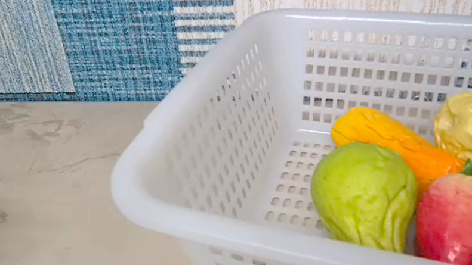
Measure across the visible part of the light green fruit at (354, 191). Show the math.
Actual size ~ 6.3 cm
Edges: (311, 182), (415, 205)
Size in the image = sqrt((415 - 311)**2 + (205 - 182)**2) = 107 px
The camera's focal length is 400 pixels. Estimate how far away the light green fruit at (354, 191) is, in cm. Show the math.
Depth = focal length * actual size / size in the image = 400 * 6.3 / 107 = 23.6 cm
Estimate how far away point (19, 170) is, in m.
0.37
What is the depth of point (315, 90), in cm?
37.4
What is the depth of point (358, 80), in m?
0.36
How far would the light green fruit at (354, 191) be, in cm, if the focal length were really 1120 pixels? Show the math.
Depth = focal length * actual size / size in the image = 1120 * 6.3 / 107 = 65.9 cm
